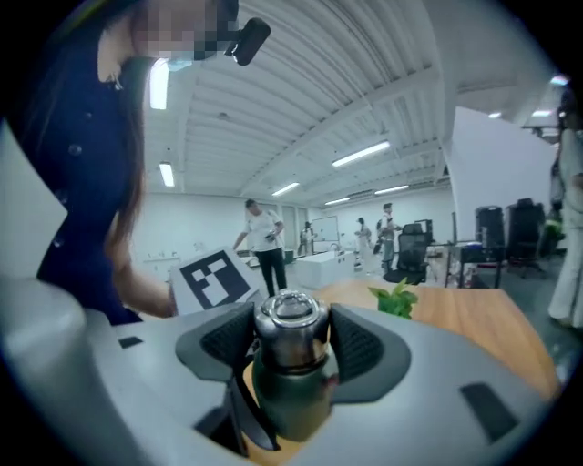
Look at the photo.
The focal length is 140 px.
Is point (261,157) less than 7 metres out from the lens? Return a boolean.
True
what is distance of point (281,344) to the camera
It's 0.08 metres away.
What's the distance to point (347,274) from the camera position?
It's 3.25 metres away.
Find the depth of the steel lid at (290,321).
0.08 metres or so.
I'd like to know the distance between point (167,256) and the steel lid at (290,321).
Just about 4.57 metres.
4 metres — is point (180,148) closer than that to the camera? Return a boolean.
True
